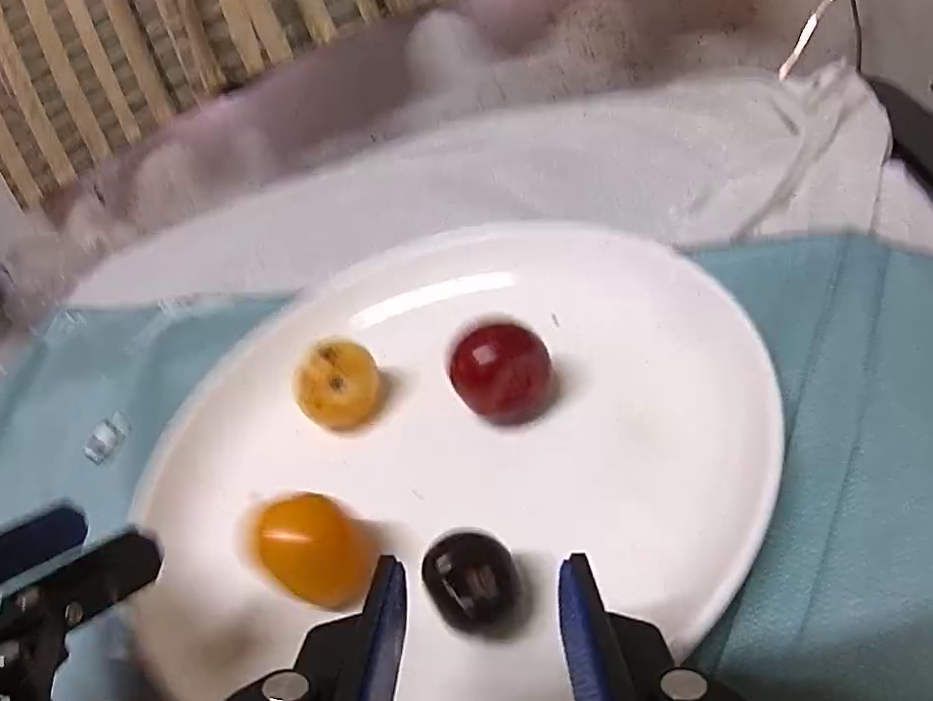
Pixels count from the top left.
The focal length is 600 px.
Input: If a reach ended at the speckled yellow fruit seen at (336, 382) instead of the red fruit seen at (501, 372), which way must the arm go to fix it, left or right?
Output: Right.
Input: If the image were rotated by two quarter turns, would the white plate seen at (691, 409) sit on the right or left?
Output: Left.
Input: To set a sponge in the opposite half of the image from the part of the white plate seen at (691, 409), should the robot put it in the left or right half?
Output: Left.
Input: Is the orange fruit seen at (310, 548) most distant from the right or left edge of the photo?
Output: Right.
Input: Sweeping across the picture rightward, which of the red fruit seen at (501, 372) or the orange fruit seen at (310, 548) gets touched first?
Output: The orange fruit.
